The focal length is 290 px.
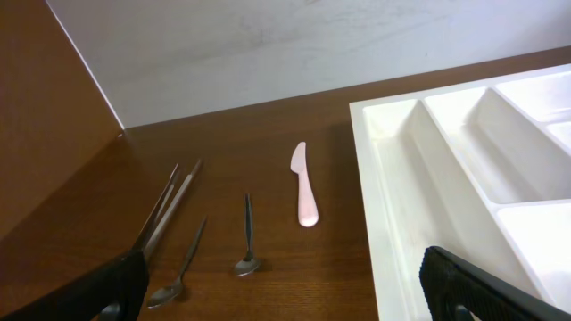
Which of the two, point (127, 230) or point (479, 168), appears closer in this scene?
point (479, 168)

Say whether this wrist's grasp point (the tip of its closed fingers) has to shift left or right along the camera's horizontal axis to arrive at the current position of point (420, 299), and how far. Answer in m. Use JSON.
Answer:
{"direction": "right", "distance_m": 0.106}

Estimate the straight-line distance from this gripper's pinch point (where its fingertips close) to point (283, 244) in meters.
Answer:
0.21

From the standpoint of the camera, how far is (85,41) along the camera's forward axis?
1.934 ft

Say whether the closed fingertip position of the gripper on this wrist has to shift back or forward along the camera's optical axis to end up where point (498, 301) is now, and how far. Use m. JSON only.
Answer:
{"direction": "back", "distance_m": 0.033}

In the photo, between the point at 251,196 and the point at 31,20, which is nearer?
the point at 251,196

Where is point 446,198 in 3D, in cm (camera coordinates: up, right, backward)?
(-3.7, 15.8, -28.4)

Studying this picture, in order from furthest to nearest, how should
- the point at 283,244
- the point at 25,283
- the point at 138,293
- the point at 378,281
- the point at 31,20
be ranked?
the point at 31,20, the point at 25,283, the point at 283,244, the point at 378,281, the point at 138,293

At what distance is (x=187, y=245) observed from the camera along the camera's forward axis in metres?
0.33

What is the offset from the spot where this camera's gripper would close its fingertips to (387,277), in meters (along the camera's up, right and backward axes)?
(-0.041, 0.066, -0.089)

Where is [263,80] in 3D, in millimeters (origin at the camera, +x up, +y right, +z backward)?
(163, -46, -586)

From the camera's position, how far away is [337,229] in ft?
0.98

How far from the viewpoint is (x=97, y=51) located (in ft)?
1.96

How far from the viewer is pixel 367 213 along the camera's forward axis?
231mm

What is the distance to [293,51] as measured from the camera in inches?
21.51

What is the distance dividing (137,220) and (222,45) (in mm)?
354

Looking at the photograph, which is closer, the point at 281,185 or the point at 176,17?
the point at 281,185

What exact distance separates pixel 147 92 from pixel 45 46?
0.19 metres

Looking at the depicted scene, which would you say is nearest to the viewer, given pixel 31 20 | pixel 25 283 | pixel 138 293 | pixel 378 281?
pixel 138 293

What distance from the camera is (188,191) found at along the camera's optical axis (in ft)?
1.38

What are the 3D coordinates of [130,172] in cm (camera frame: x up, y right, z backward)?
(-2.0, -27.7, -51.2)

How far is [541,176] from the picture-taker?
277 millimetres

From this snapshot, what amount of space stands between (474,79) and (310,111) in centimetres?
27.6

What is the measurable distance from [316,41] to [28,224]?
57.2 centimetres

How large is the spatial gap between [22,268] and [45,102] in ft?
1.03

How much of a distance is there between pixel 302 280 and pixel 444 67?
486 mm

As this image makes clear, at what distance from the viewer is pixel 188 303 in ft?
0.89
